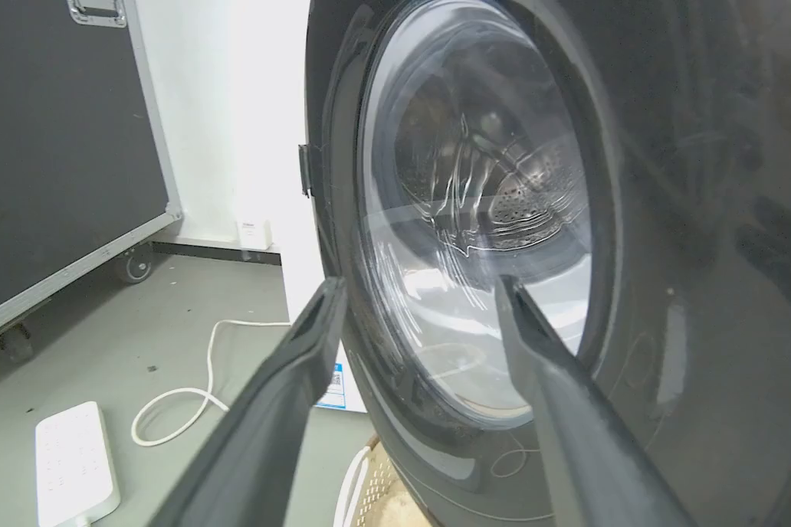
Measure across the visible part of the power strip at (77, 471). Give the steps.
Real span ≈ 10.9 cm
Opposite edges: (37, 481), (111, 464)
Apparent span = sqrt((111 - 37)^2 + (481 - 464)^2) = 76 px
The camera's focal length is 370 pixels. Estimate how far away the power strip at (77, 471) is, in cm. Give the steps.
Depth = focal length * real span / apparent span = 370 * 10.9 / 76 = 53.1 cm
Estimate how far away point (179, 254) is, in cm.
124.3
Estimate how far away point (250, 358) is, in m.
0.82
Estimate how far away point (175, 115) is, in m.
1.01
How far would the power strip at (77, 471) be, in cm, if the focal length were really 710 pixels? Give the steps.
Depth = focal length * real span / apparent span = 710 * 10.9 / 76 = 101.8 cm
